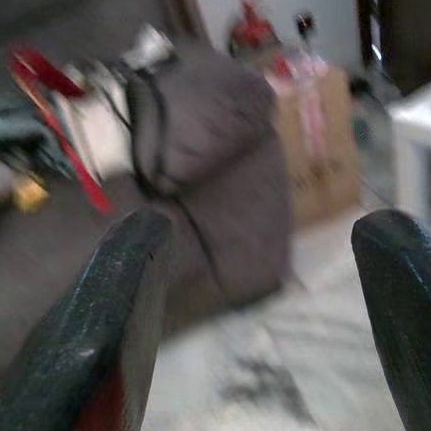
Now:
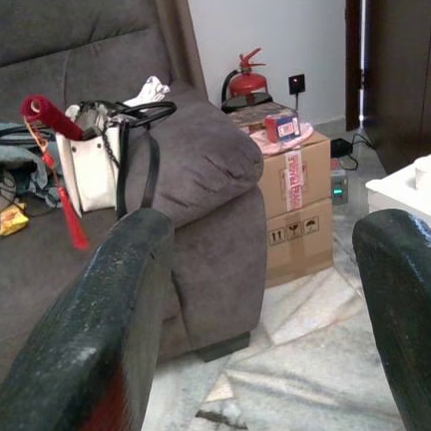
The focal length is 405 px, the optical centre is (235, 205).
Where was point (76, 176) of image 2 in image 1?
[87, 142]
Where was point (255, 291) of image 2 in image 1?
[283, 240]
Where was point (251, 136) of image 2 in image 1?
[263, 81]
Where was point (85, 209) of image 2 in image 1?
[101, 173]
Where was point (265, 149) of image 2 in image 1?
[281, 93]
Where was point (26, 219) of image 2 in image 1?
[44, 192]
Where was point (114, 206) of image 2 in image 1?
[129, 167]
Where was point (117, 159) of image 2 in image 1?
[126, 120]
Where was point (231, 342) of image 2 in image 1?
[265, 292]
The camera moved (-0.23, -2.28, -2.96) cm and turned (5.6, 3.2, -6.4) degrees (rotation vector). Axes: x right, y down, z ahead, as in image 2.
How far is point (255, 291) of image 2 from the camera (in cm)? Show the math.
In image 1: (283, 240)
Lens distortion: small
With the camera's turn undone = (283, 240) rotated by (-5.6, -3.2, 6.4) degrees = (254, 284)
Disparity in y = 284 - 291 = -7 px, too small to triangulate
Depth by eye ≈ 92.1 cm
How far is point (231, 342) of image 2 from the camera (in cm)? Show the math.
In image 1: (265, 292)
Lens distortion: small
With the camera's turn undone = (265, 292) rotated by (-5.6, -3.2, 6.4) degrees = (230, 336)
Disparity in y = 336 - 342 = -6 px, too small to triangulate
Depth by eye ≈ 99.9 cm
